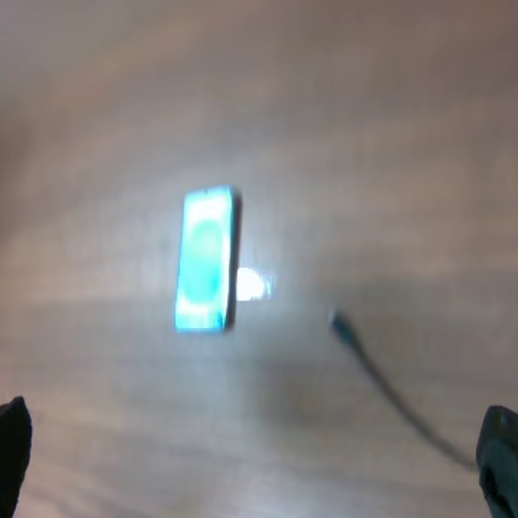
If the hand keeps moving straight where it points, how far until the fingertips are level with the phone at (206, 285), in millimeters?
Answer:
approx. 351 mm
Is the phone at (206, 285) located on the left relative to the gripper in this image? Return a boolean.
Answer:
true
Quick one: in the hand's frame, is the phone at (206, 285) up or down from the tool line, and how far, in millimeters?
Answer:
154 mm down
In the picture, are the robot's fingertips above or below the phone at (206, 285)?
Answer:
below
